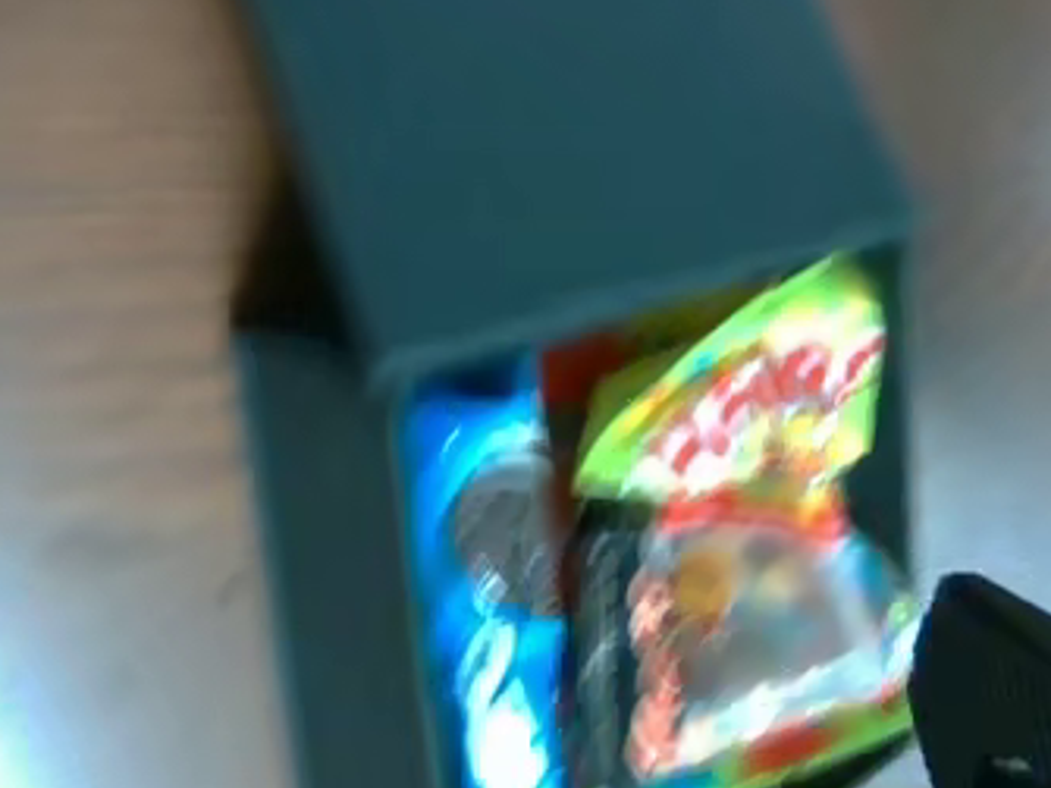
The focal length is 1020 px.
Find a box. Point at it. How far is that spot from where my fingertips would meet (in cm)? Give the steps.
Where the fingertips would meet: at (426, 625), depth ≈ 9.5 cm
Box: at (578, 139), depth ≈ 26.0 cm
Ahead = object depth − fingertip depth = 26.0 − 9.5 = 16.5 cm
Right of the fingertips ≈ 3.7 cm
Down from the fingertips ≈ -6.6 cm
Total distance = √(ahead² + right² + down²) = √(16.5² + 3.7² + (-6.6)²) = 18.2 cm
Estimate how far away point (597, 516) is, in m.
0.272
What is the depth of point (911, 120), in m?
0.455
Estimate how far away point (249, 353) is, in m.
0.275
